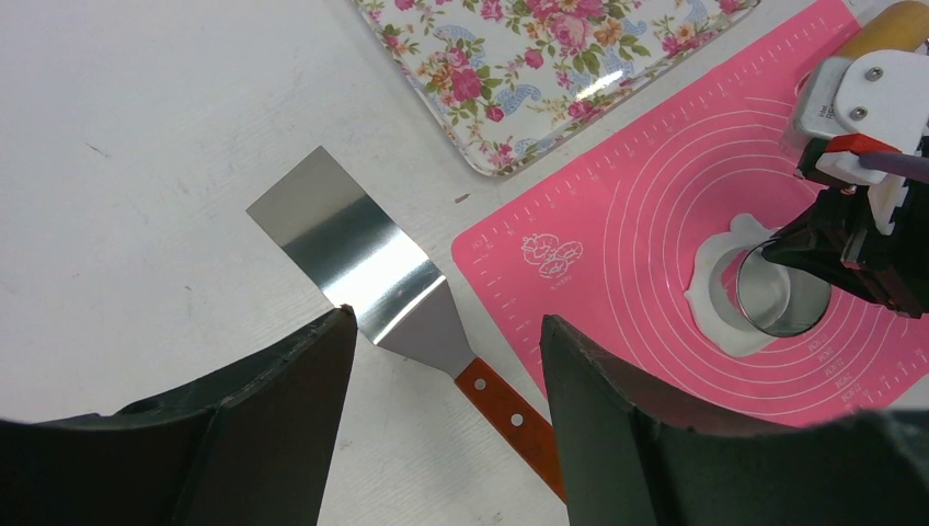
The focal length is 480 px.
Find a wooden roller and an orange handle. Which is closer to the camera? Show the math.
Wooden roller: at (898, 30), depth ~ 35.8 cm
Orange handle: at (520, 424), depth ~ 27.5 cm
Depths: 27.5 < 35.8
Closer: orange handle
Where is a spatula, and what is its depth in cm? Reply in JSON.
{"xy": [373, 271], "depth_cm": 34.0}
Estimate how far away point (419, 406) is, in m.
0.34
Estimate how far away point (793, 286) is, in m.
0.36
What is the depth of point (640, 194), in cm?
36.6
